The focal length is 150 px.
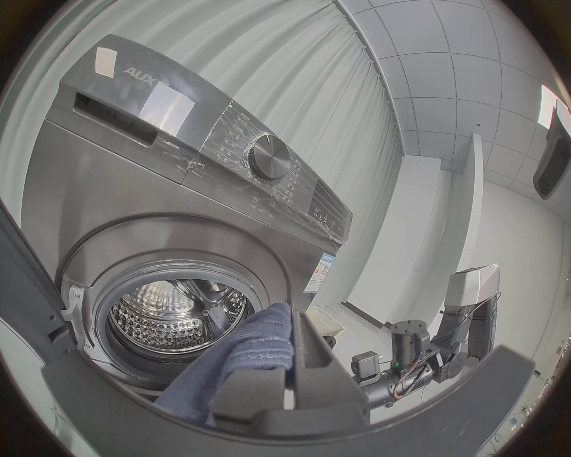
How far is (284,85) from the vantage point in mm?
674

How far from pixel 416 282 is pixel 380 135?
2051 mm

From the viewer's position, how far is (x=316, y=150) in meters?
0.956

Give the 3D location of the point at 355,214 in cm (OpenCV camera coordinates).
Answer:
(74.1, -13.8, 151.7)

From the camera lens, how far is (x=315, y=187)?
0.908 feet

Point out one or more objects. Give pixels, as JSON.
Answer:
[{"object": "blue garment", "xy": [249, 350]}]

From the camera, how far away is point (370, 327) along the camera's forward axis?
1666 millimetres

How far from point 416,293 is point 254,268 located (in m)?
2.551

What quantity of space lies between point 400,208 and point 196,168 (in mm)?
2750

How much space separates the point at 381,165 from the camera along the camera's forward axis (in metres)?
1.667

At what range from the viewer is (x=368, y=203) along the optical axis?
1.676m

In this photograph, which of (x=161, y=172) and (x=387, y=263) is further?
(x=387, y=263)

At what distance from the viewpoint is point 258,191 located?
0.201m

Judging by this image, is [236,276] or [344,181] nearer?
[236,276]

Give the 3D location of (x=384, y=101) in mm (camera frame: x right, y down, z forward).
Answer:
(1278, -1622, 1402)

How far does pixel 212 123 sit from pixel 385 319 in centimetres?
259.9

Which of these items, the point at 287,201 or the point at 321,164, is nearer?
the point at 287,201

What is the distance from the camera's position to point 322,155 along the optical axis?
1.002m
